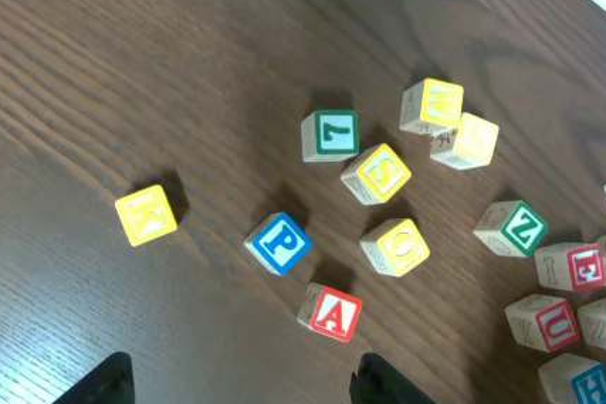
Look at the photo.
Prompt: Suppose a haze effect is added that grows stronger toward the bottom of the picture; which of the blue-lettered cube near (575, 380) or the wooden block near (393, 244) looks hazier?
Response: the blue-lettered cube

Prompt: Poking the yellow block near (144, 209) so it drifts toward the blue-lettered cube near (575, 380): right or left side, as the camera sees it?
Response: left

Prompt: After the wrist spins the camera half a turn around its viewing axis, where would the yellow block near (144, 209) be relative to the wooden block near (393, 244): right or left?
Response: right

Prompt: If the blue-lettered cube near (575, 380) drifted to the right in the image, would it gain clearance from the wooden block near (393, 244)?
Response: yes

